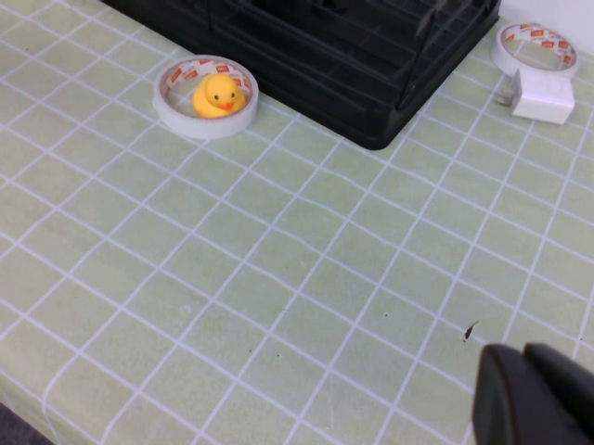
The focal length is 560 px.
Input: What is the distance between the camera and the tape roll seen at (206, 128)? I need it in cm. Roughly is fine. Leave out the unit.
Output: 50
Input: the depth at the spot at (252, 299)? I need it in cm. Roughly is fine. Leave out the unit.
Output: 41
Input: What distance is the spot at (270, 202) from the camera at? I need it in cm. Roughly is fine. Leave out the unit.
Output: 47
Input: What's the distance from my viewpoint to the black rack seen at (372, 55)? I need it in cm. Roughly is fine. Leave out the unit.
Output: 58
Input: Could you work out the distance between the spot at (471, 150) and the tape roll seen at (206, 128)? I need it in cm. Roughly is fine. Leave out the unit.
Output: 25
Input: How far into the scene is the spot at (552, 146), counting from the camera? I need it in cm. Roughly is fine. Leave out the unit.
Output: 55
Input: Find out if the spot at (378, 129) is farther than 100 cm from the camera
Answer yes or no.
Output: No.
